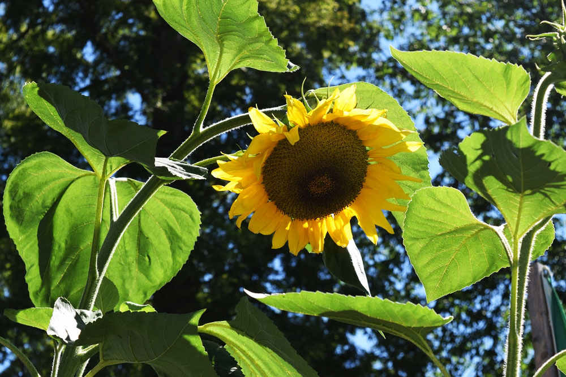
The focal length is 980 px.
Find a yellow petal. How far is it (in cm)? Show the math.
Pixel: (297, 235)
Edge pixels: (295, 254), (300, 220)
Apparent size = sqrt((300 - 295)^2 + (254 - 220)^2) = 34 px
Actual size ≈ 4.4 cm
Depth = focal length * actual size / apparent size = 980 * 4.4 / 34 = 126.8 cm
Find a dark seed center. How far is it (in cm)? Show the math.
Pixel: (316, 172)
Edge pixels: (269, 199), (362, 144)
Apparent size = sqrt((362 - 269)^2 + (199 - 144)^2) = 108 px
Actual size ≈ 13.1 cm
Depth = focal length * actual size / apparent size = 980 * 13.1 / 108 = 118.9 cm
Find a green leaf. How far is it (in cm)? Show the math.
Pixel: (363, 312)
Edge pixels: (247, 292), (449, 321)
Apparent size = sqrt((449 - 247)^2 + (321 - 292)^2) = 204 px
Actual size ≈ 20.5 cm
Depth = focal length * actual size / apparent size = 980 * 20.5 / 204 = 98.5 cm
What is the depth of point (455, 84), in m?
1.068
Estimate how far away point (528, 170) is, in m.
0.943
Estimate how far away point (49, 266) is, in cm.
129.7
